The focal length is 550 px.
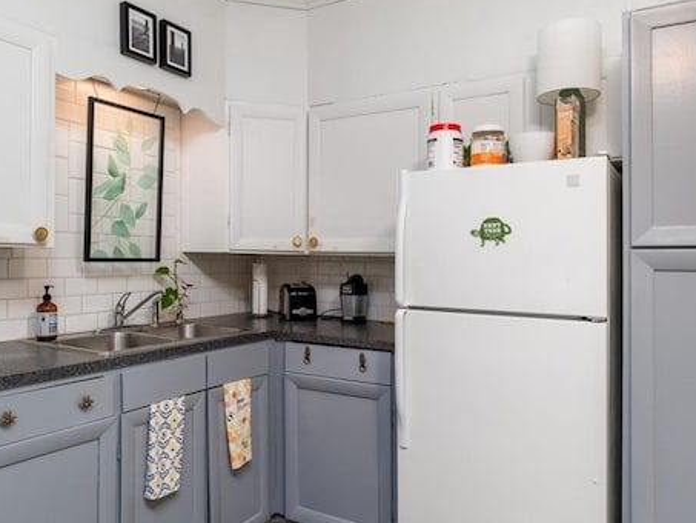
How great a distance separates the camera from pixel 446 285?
6.32ft

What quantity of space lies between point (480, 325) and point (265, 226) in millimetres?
1338

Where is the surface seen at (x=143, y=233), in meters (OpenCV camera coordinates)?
(-0.98, -0.14, 2.64)

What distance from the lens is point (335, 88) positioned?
9.21 feet

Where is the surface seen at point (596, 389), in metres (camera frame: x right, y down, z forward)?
(0.75, 0.39, 1.68)

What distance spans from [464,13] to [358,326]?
152 centimetres

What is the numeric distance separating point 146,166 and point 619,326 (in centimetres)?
216

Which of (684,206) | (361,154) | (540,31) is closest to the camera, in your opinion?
(684,206)

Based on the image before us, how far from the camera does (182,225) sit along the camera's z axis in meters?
2.88

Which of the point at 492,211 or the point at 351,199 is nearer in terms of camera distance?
the point at 492,211

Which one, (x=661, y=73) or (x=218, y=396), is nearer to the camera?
(x=661, y=73)

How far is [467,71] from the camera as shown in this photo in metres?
2.47

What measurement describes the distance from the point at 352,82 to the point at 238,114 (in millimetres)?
589

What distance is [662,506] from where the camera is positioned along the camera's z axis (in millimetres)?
1726

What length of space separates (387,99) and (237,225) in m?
0.95

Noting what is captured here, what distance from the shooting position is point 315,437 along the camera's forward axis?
241 centimetres

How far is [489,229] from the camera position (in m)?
1.84

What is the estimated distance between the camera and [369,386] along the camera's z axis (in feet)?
7.41

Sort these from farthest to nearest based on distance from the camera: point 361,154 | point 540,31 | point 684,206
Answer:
1. point 361,154
2. point 540,31
3. point 684,206

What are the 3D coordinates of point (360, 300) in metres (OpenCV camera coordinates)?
(0.06, 0.20, 2.89)

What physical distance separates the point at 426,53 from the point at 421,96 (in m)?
0.21

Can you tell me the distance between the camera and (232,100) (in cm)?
277

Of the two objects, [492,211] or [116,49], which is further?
[116,49]
